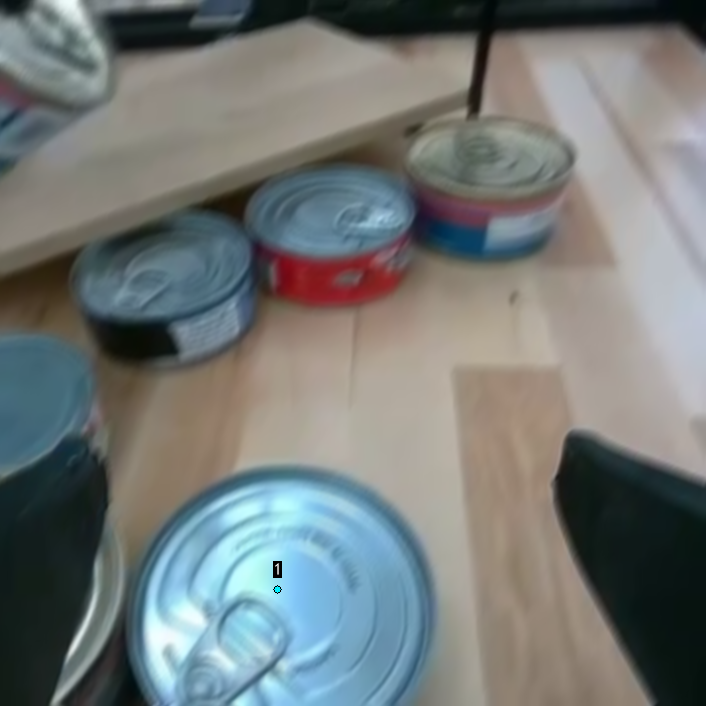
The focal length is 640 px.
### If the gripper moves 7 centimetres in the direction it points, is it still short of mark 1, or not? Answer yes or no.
No.

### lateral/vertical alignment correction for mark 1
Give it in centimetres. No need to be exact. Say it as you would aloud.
One centimetre left, seven centimetres down.

